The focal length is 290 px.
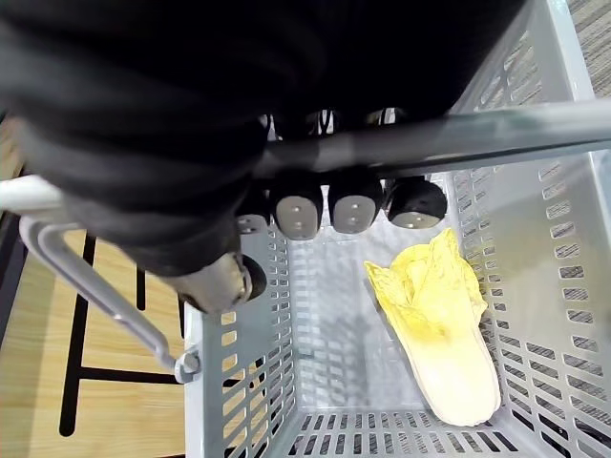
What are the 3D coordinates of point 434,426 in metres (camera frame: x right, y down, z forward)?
(0.127, 0.172, 0.266)

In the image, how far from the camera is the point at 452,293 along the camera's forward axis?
0.266m

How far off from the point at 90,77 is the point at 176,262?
0.043 m

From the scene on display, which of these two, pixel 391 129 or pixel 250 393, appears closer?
pixel 391 129

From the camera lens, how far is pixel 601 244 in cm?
14.7

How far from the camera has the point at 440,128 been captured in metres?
0.077

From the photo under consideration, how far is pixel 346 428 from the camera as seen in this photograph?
0.921 feet

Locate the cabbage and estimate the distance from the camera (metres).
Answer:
(443, 324), 0.264 metres

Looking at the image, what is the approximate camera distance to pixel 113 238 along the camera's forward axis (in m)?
0.061

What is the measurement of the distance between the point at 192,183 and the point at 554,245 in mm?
224

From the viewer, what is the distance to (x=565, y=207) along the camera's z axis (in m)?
0.169

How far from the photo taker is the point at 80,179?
50 mm

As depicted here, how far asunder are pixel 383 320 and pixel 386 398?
0.081 meters

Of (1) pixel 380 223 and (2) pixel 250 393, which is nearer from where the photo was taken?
(2) pixel 250 393

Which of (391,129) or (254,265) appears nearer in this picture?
(391,129)

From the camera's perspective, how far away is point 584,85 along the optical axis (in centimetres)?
15.1

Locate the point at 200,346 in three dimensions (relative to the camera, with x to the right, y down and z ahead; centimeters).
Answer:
(-5.9, 6.5, 17.5)

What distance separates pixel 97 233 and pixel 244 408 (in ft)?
0.664
